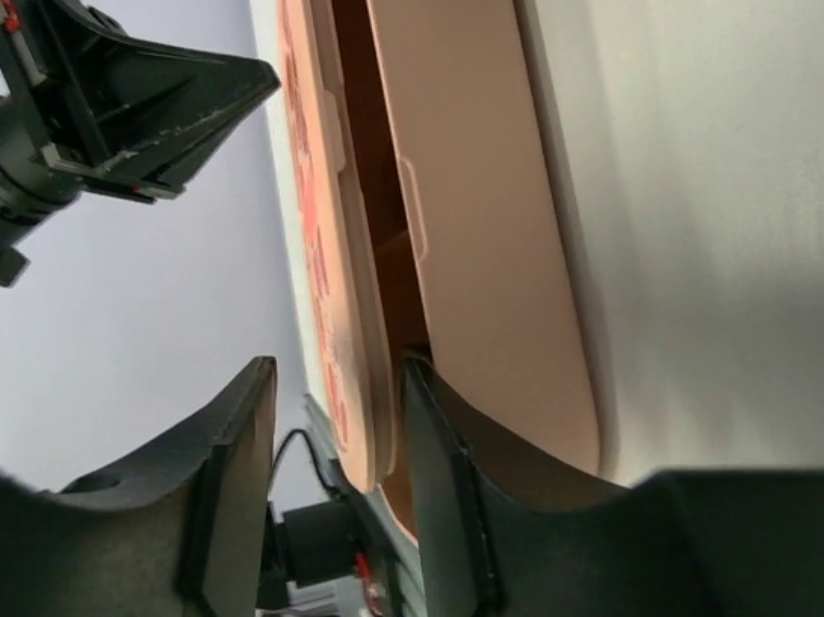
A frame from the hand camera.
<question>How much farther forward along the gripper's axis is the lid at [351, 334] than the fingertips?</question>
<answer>9 mm</answer>
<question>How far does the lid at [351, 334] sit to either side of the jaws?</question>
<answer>right: 3 mm</answer>
